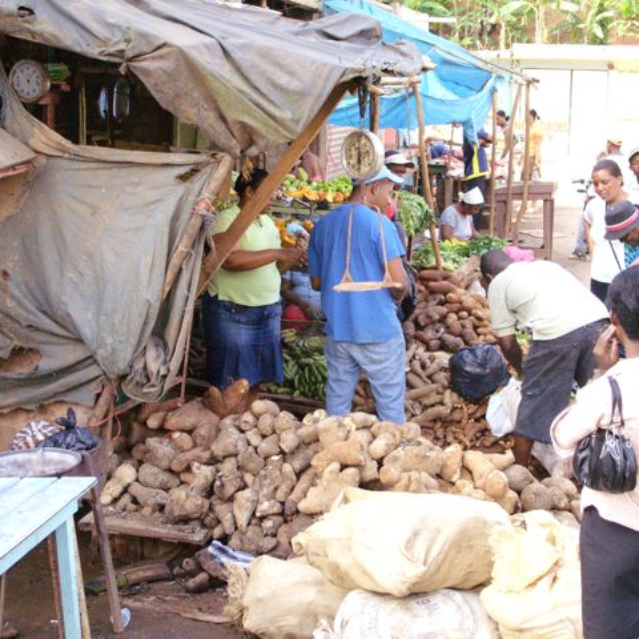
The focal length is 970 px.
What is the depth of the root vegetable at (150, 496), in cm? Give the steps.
Endpoints: (127, 490), (166, 503)
Real size ≈ 22.4 cm
Size in pixels = √((166 − 127)² + (503 − 490)²) = 41 px
Distance from the camera = focal length × real size ÷ size in pixels = 970 × 22.4 ÷ 41 = 530.0 cm
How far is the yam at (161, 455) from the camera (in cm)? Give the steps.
Endpoints: (143, 453), (176, 453)
Real size ≈ 18.4 cm
Size in pixels = 176 − 143 = 33 px
Distance from the camera = focal length × real size ÷ size in pixels = 970 × 18.4 ÷ 33 = 540.8 cm
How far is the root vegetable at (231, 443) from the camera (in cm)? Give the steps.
Endpoints: (211, 445), (247, 445)
Real size ≈ 20.7 cm
Size in pixels = 247 − 211 = 36 px
Distance from the camera = focal length × real size ÷ size in pixels = 970 × 20.7 ÷ 36 = 557.8 cm
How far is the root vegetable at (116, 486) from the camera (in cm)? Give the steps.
Endpoints: (134, 465), (99, 500)
Real size ≈ 27.3 cm
Size in pixels = √((134 − 99)² + (500 − 465)²) = 49 px
Distance from the camera = focal length × real size ÷ size in pixels = 970 × 27.3 ÷ 49 = 540.4 cm
